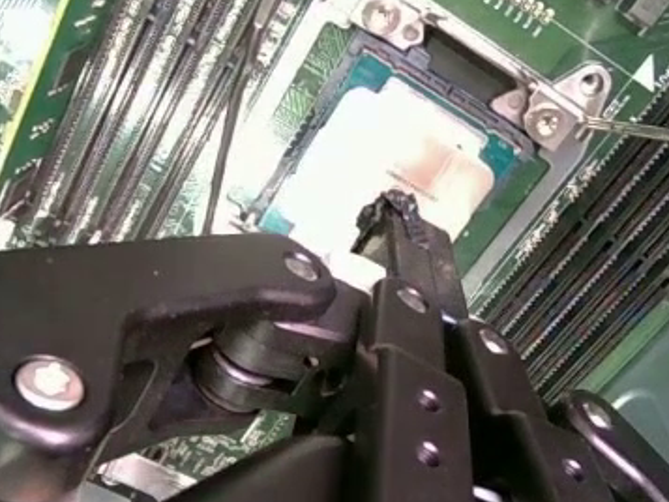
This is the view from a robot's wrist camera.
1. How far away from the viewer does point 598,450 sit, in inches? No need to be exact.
4 inches
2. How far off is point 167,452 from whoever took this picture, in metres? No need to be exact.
0.24 metres
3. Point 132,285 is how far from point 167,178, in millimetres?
105 millimetres
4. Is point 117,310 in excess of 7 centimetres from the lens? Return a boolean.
True
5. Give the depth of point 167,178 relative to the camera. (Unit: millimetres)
193 millimetres
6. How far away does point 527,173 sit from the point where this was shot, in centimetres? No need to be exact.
19 centimetres
